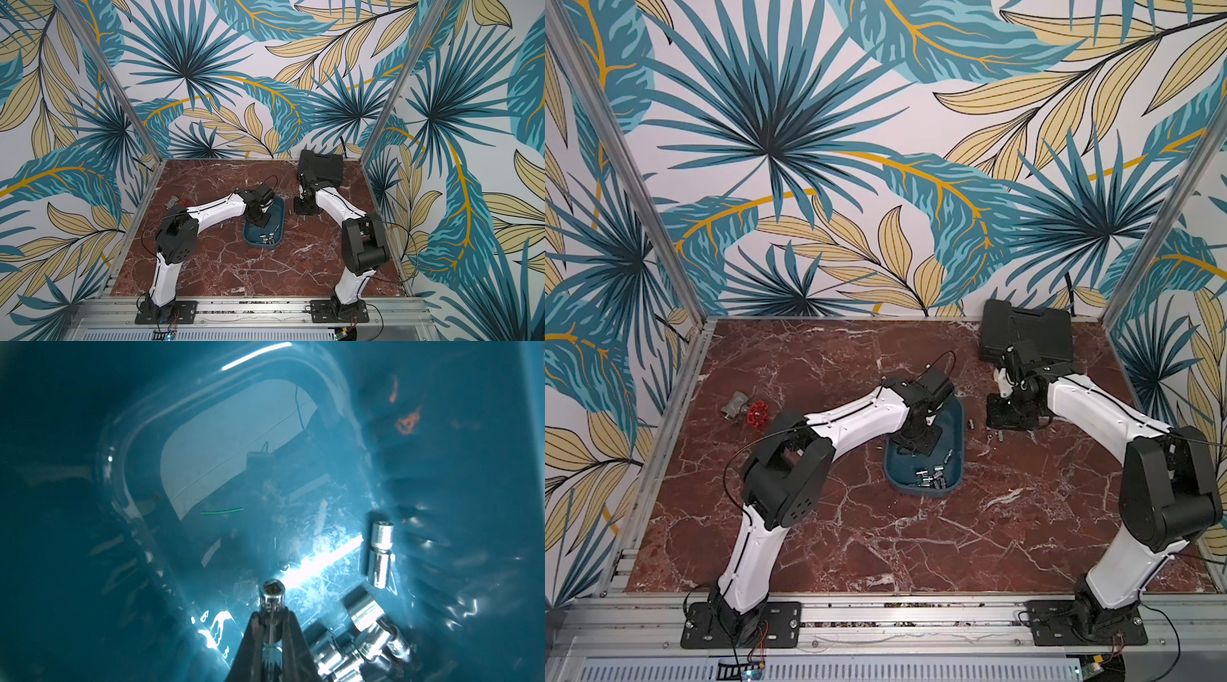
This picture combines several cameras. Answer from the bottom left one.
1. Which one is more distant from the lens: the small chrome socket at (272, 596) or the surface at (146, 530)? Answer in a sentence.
Looking at the small chrome socket at (272, 596) and the surface at (146, 530), the one further back is the surface at (146, 530).
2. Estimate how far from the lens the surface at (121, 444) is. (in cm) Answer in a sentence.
From the viewpoint of this photo, the surface at (121, 444) is 10.0 centimeters away.
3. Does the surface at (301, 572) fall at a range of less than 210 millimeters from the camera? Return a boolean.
true
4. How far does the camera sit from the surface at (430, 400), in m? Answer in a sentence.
The distance from the camera to the surface at (430, 400) is 0.068 meters.
